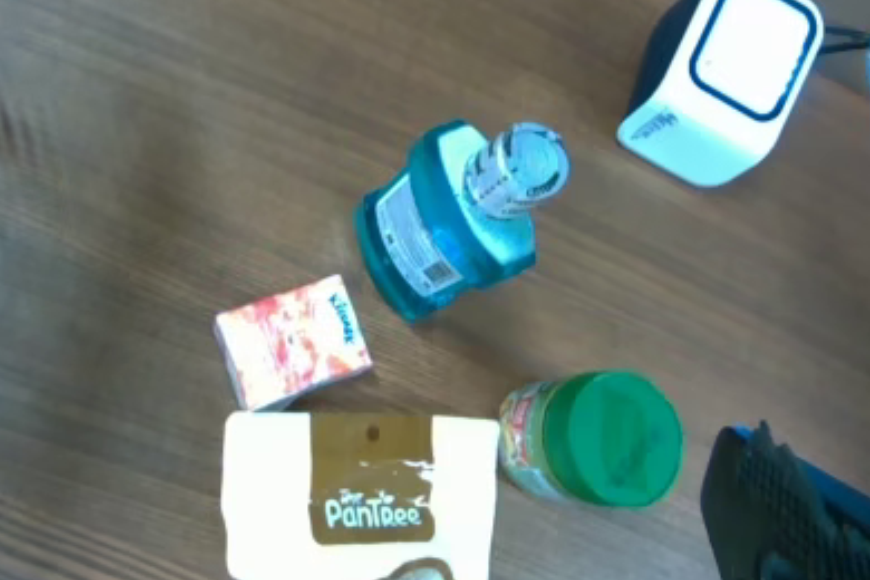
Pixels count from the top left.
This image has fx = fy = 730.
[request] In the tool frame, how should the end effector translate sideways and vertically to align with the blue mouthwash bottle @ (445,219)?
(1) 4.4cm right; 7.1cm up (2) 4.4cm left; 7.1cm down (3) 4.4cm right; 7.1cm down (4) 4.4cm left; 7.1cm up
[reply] (3)
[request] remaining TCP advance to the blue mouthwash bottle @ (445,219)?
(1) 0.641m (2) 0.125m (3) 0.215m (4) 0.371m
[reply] (3)
